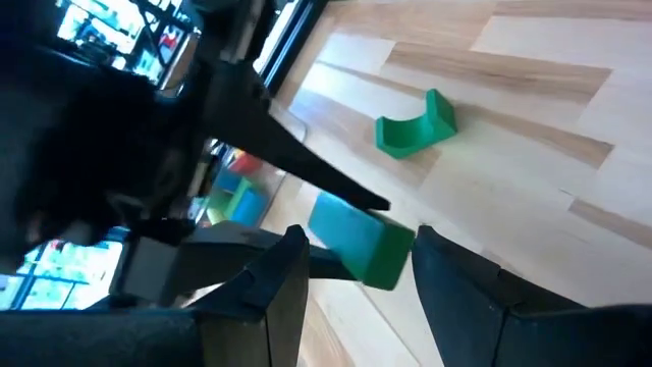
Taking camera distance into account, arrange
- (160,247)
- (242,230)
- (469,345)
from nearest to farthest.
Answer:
(469,345)
(160,247)
(242,230)

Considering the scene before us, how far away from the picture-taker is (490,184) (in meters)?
0.228

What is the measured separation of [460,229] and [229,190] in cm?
34.4

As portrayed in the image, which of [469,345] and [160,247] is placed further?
[160,247]

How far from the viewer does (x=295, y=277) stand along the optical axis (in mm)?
78

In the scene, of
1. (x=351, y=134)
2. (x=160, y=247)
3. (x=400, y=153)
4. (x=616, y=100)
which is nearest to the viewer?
(x=160, y=247)

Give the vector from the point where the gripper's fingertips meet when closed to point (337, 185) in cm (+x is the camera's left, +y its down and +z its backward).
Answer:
(0.7, -2.0, -2.4)

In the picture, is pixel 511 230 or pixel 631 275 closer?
pixel 631 275

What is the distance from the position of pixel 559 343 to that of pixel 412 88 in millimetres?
301

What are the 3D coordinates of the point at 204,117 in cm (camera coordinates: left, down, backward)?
(4.4, -2.4, -11.6)

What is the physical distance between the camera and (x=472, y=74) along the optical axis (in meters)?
0.272

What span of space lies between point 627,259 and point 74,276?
4.816m

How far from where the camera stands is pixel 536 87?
22.7 cm

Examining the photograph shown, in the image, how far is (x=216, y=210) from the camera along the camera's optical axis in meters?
0.483

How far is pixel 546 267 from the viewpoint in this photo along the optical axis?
0.611ft

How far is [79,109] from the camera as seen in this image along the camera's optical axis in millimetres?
102

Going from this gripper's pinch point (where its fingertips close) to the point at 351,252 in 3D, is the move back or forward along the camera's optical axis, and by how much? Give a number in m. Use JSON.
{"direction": "forward", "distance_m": 0.023}

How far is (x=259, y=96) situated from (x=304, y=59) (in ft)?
1.401

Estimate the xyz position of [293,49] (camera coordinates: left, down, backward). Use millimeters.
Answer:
(59, -228, -547)

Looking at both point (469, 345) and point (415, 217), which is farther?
point (415, 217)

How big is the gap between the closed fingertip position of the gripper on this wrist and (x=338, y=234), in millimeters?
35

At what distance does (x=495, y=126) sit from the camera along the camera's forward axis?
0.240 m

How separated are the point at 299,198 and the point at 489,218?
231 millimetres

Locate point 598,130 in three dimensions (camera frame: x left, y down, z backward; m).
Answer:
(-0.157, -0.032, -0.190)

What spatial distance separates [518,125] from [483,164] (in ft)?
0.113

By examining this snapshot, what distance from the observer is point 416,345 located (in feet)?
0.747

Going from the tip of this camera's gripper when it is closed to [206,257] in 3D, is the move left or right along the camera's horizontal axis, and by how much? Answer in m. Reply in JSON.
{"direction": "left", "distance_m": 0.056}
